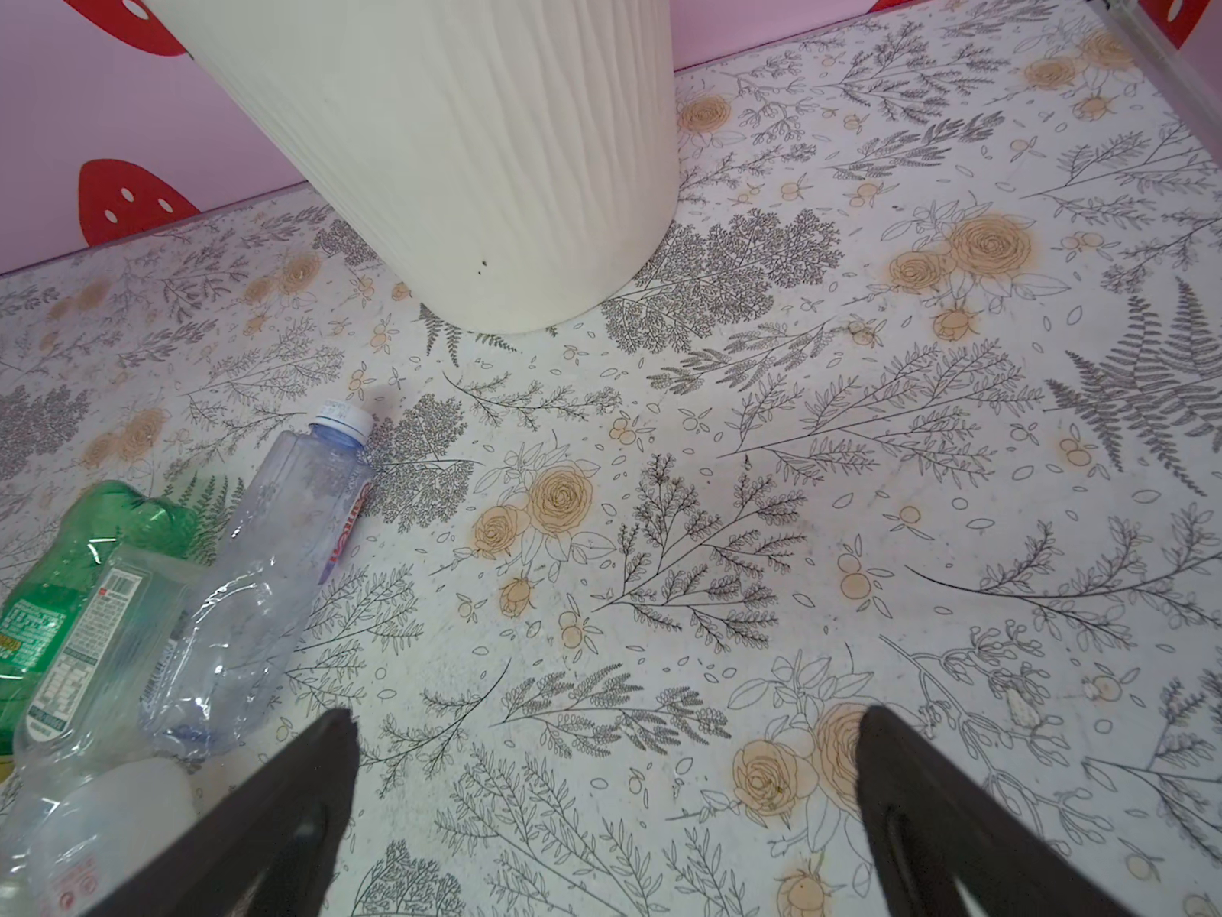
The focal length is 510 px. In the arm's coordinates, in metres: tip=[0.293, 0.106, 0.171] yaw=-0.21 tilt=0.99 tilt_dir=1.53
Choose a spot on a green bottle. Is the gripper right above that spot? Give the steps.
Green bottle: pixel (114, 517)
Where the gripper would land: (690, 743)
Offset right in the picture ≈ -0.327 m
Offset up in the picture ≈ 0.114 m
Picture right, in the arm's axes = (cos(yaw), sin(yaw)) = (cos(-0.21), sin(-0.21)) = (0.978, -0.208)
Picture up, in the arm's axes = (-sin(yaw), cos(yaw)) = (0.208, 0.978)
Move = offset right × picture right + offset up × picture up = -0.327 × (0.978, -0.208) + 0.114 × (0.208, 0.978) = (-0.296, 0.180) m
Target = tip + move = (0.293, 0.106) + (-0.296, 0.180) = (-0.003, 0.286) m
Length of the move = √((-0.296)² + 0.180²) = 0.346 m
Lined up (within 0.02 m)? 0.346 ≥ 0.02, so no
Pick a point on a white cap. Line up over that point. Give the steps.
White cap: pixel (337, 415)
Where the gripper would land: (690, 743)
Offset right in the picture ≈ -0.193 m
Offset up in the picture ≈ 0.165 m
Picture right, in the arm's axes = (cos(yaw), sin(yaw)) = (cos(-0.21), sin(-0.21)) = (0.978, -0.208)
Picture up, in the arm's axes = (-sin(yaw), cos(yaw)) = (0.208, 0.978)
Move = offset right × picture right + offset up × picture up = -0.193 × (0.978, -0.208) + 0.165 × (0.208, 0.978) = (-0.154, 0.202) m
Target = tip + move = (0.293, 0.106) + (-0.154, 0.202) = (0.139, 0.308) m
Length of the move = √((-0.154)² + 0.202²) = 0.254 m
Lined up before moving (within 0.02 m)? 0.254 ≥ 0.02, so no
